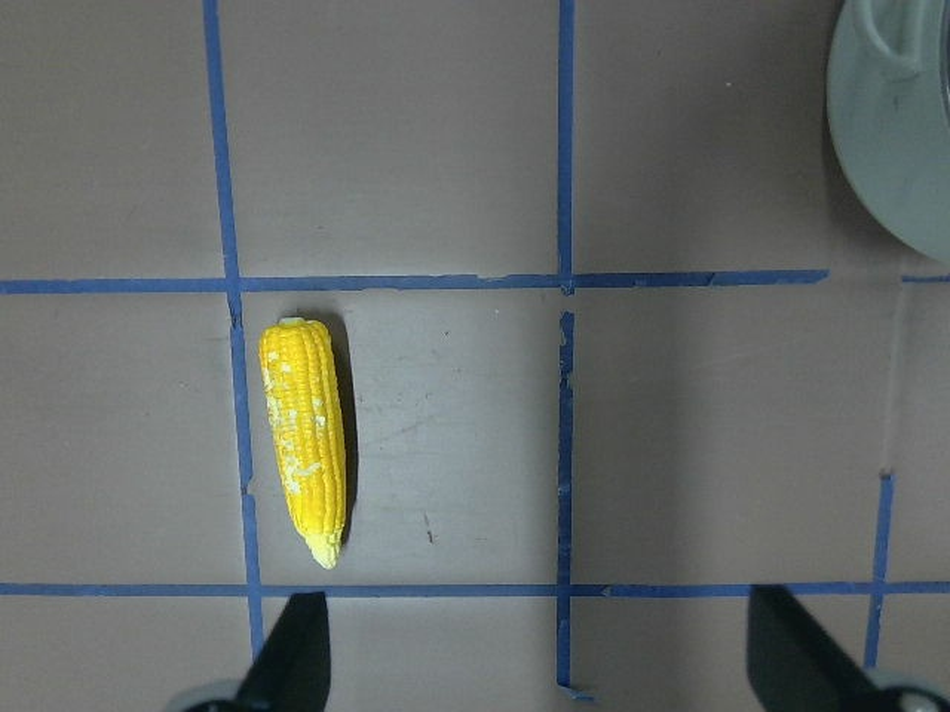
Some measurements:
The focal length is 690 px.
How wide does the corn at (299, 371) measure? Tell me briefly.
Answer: I'd estimate 5 centimeters.
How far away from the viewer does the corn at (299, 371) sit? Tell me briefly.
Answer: The camera is 46 centimeters from the corn at (299, 371).
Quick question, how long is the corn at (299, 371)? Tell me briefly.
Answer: 18 centimeters, roughly.
